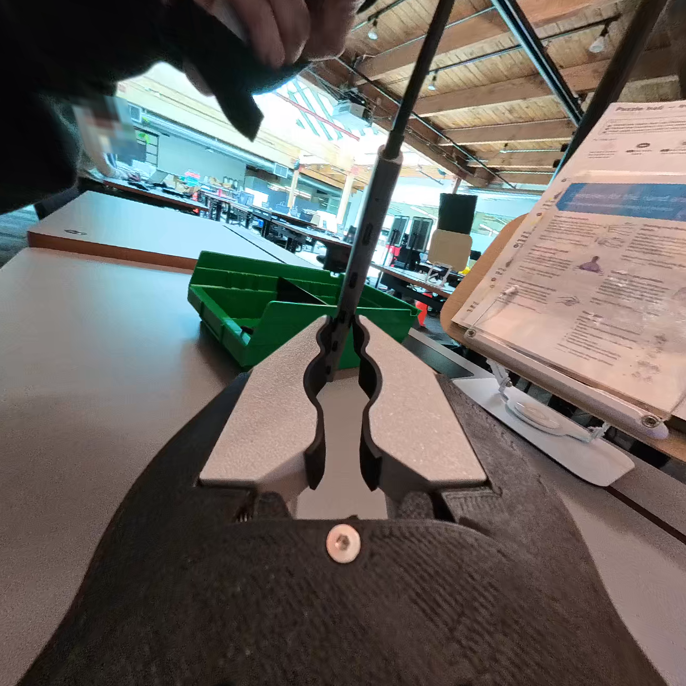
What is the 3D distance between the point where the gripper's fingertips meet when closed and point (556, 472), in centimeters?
35.2

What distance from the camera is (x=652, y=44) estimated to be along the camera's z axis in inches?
115.77

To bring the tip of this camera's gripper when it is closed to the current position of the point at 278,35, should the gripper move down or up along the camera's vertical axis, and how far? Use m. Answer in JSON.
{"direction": "up", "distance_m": 0.146}

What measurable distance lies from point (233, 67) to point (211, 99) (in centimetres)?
656.5

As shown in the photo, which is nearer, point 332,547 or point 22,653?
point 332,547

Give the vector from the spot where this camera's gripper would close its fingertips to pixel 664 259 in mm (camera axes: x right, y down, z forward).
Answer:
(364, -80, 173)

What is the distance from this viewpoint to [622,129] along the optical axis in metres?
0.429

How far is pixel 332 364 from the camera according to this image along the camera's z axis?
0.144 m

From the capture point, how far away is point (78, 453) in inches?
7.64

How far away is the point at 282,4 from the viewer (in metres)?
0.141

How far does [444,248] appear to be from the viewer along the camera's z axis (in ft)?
6.647

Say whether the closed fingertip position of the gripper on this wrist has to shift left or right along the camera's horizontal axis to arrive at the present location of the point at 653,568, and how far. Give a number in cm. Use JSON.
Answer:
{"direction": "right", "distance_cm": 26.3}

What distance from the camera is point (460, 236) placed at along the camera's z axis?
190.4cm

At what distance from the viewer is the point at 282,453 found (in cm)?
6.9

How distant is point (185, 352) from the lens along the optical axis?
1.133ft

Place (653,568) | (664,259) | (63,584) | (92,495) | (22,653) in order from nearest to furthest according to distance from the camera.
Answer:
(22,653), (63,584), (92,495), (653,568), (664,259)

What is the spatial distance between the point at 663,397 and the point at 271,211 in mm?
4984

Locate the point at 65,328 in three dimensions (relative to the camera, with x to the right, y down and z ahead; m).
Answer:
(-0.309, -0.016, 0.321)

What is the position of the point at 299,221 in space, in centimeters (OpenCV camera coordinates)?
(-66.8, -186.7, 443.0)

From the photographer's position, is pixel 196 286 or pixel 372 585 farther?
pixel 196 286

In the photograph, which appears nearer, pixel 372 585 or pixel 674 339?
pixel 372 585

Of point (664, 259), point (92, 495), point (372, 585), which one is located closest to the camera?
point (372, 585)

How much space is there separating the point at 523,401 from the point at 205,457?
0.551 m

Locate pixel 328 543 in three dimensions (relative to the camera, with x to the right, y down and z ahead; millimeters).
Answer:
(-3, 35, 50)

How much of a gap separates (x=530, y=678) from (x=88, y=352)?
38.6 cm

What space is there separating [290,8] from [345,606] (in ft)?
0.752

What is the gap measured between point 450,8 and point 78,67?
19.3 cm
